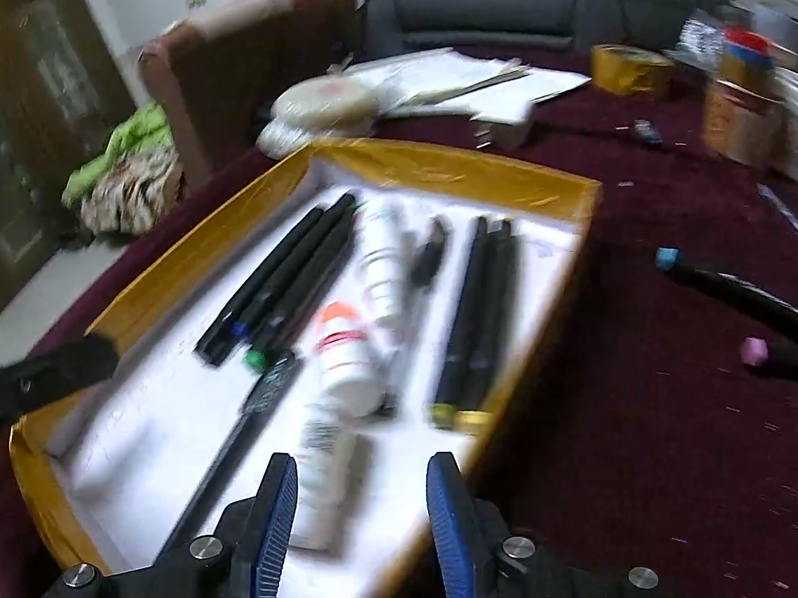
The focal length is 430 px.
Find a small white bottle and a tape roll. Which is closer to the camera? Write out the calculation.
Small white bottle: at (327, 441), depth ≈ 16.0 cm
Tape roll: at (620, 70), depth ≈ 35.1 cm
Compare the depths: 16.0 < 35.1
Closer: small white bottle
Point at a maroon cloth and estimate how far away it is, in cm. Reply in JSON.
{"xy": [652, 349], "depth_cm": 17.8}
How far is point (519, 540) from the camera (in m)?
0.077
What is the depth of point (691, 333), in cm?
17.6
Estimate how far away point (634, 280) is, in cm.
20.7
